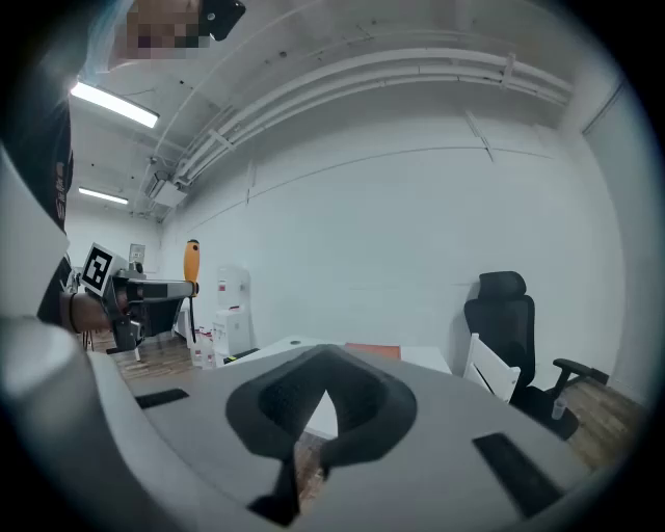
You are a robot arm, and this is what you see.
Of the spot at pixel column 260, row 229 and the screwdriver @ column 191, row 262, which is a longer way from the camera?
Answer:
The spot at pixel column 260, row 229
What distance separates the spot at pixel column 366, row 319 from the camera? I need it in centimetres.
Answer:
Approximately 108.3 centimetres
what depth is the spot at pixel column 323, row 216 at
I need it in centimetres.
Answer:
Approximately 126.8 centimetres
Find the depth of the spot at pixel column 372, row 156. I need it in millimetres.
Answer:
Approximately 1152 millimetres
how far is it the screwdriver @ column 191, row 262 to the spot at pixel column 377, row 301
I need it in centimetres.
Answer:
Approximately 105.3 centimetres
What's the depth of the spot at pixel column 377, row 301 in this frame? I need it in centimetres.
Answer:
Approximately 106.6 centimetres
